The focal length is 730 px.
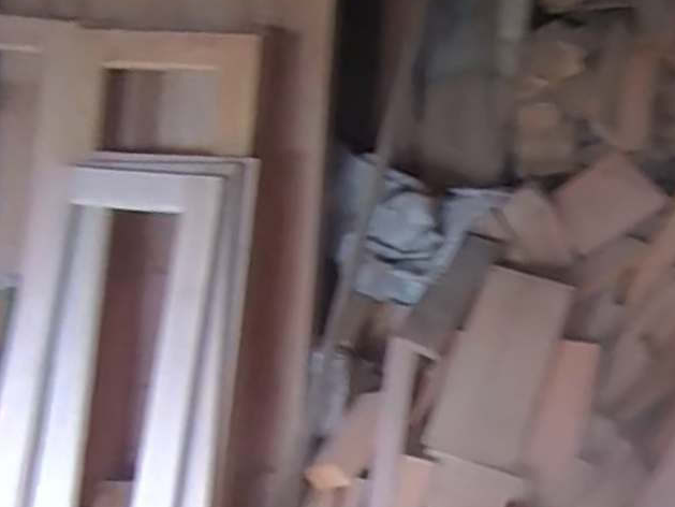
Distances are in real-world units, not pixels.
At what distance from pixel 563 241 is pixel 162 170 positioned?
974 millimetres

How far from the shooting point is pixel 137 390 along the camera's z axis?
153.9 cm

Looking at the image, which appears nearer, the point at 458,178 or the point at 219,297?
the point at 219,297

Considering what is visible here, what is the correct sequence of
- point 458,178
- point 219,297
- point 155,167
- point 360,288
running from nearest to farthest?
point 155,167, point 219,297, point 360,288, point 458,178

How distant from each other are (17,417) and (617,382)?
51.88 inches

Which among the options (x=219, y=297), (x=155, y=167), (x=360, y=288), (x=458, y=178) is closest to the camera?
(x=155, y=167)

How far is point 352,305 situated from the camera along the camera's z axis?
1699 millimetres

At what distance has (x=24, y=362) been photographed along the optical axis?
1583 millimetres

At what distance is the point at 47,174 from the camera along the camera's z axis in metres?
1.368

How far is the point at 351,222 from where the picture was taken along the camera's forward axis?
1.808 meters

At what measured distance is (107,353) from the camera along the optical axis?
151.4 cm

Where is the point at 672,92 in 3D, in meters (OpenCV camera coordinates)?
(0.846, -0.405, 1.820)

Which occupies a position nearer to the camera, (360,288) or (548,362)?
(548,362)

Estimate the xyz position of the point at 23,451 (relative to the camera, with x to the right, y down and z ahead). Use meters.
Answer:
(-0.681, 0.429, 1.588)

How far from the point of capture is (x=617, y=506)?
1.303 meters

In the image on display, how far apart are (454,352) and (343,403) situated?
0.281m

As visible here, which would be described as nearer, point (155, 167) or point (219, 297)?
point (155, 167)

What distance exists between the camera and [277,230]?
1705mm

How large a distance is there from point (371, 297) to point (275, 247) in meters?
0.257

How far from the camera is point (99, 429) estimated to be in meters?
1.546

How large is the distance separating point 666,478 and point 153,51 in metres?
1.173

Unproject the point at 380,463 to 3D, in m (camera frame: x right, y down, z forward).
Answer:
(0.095, 0.465, 1.602)

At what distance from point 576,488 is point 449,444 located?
281mm
